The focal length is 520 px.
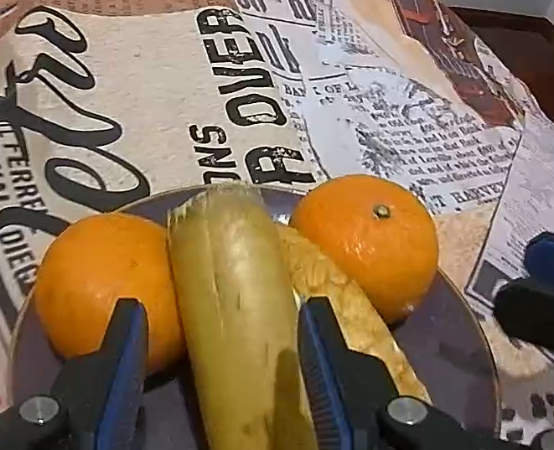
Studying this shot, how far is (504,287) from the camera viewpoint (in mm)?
136

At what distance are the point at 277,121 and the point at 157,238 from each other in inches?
6.71

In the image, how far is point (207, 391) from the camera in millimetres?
148

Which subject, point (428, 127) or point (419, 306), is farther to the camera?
point (428, 127)

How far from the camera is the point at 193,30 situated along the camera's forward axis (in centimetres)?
36.0

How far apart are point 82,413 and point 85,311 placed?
3.39 inches

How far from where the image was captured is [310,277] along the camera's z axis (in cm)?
17.5

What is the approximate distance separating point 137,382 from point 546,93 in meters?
1.986

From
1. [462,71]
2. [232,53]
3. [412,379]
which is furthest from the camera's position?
[462,71]

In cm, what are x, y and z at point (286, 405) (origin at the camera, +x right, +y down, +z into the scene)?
(0.3, 5.2, 14.4)

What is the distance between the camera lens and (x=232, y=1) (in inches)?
15.55

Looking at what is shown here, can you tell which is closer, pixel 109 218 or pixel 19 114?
pixel 109 218

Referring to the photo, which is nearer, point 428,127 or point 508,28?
point 428,127

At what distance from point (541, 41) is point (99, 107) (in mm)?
2282

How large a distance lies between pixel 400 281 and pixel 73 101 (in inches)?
8.78

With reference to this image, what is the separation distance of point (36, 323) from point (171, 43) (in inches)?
9.41

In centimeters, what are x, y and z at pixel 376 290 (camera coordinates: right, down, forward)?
(3.9, 2.5, 19.6)

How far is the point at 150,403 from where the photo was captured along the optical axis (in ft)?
0.602

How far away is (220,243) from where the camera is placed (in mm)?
158

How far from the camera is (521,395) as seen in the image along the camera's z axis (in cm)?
21.5

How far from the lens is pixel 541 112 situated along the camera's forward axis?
481 mm

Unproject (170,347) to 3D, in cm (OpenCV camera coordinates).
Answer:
(-3.6, 4.2, 17.0)

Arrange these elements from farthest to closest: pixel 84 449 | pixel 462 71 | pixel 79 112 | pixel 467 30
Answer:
pixel 467 30 > pixel 462 71 > pixel 79 112 > pixel 84 449
